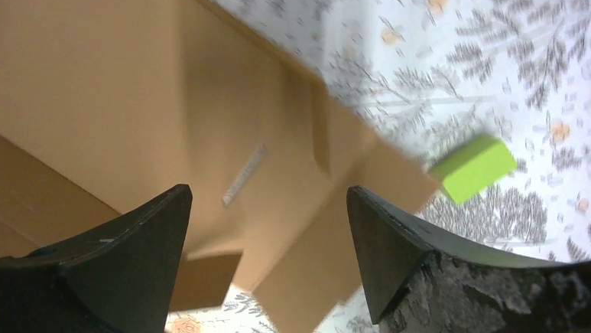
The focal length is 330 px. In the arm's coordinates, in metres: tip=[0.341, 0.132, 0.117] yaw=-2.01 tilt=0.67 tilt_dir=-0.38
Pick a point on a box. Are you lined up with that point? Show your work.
Box: at (101, 65)
Where the gripper would land if it went straight down: (276, 146)
Offset right in the picture ~ -0.134 m
Offset up in the picture ~ 0.063 m
Picture right, in the arm's axes = (cos(yaw), sin(yaw)) = (cos(-2.01), sin(-2.01)) = (-0.425, -0.905)
Picture up, in the arm's axes = (-sin(yaw), cos(yaw)) = (0.905, -0.425)
Move = offset right * picture right + offset up * picture up = -0.134 * (-0.425, -0.905) + 0.063 * (0.905, -0.425) = (0.114, 0.094) m
Goal = tip + move = (0.341, 0.132) + (0.114, 0.094) = (0.455, 0.226) m
Length of the move = sqrt(0.114**2 + 0.094**2) = 0.148 m
Lined up (within 0.02 m)? 0.148 >= 0.02, so no
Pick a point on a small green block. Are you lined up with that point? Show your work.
Small green block: at (482, 162)
Where the gripper would land if it went straight down: (276, 146)
Offset right in the picture ~ 0.147 m
Offset up in the picture ~ -0.008 m
Picture right, in the arm's axes = (cos(yaw), sin(yaw)) = (cos(-2.01), sin(-2.01)) = (-0.425, -0.905)
Picture up, in the arm's axes = (-sin(yaw), cos(yaw)) = (0.905, -0.425)
Move = offset right * picture right + offset up * picture up = 0.147 * (-0.425, -0.905) + (-0.008) * (0.905, -0.425) = (-0.070, -0.130) m
Goal = tip + move = (0.341, 0.132) + (-0.070, -0.130) = (0.271, 0.002) m
Length of the move = sqrt((-0.070)**2 + (-0.130)**2) = 0.148 m
Lined up (within 0.02 m)? 0.148 >= 0.02, so no
